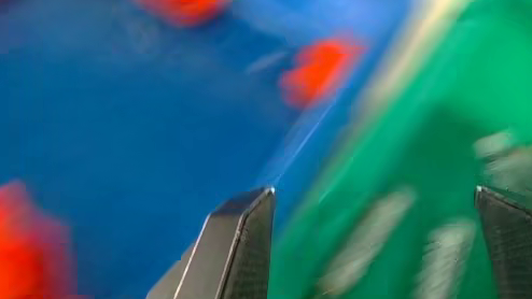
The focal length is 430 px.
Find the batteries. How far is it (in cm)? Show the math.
Pixel: (439, 280)
Opposite edges: (417, 275), (456, 287)
Size in the image = √((456 - 417)² + (287 - 275)²) = 41 px
Physical size ≈ 1.8 cm
Depth = focal length × physical size / size in the image = 430 × 1.8 / 41 = 18.9 cm
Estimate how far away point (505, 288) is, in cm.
8.8
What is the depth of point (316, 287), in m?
0.169
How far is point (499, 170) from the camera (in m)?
0.192
